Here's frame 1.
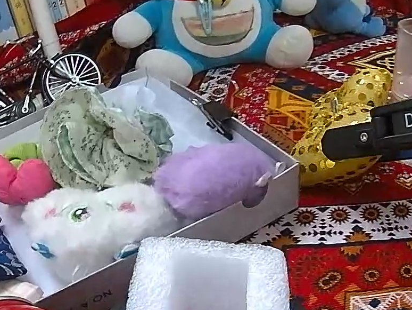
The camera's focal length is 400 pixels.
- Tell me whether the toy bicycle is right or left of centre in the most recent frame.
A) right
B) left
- B)
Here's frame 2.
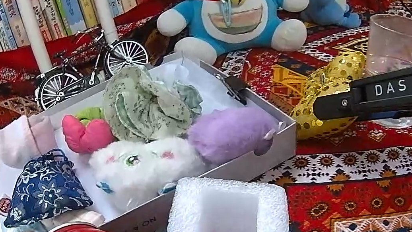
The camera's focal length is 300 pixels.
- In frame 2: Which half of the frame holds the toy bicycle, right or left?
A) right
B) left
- B)
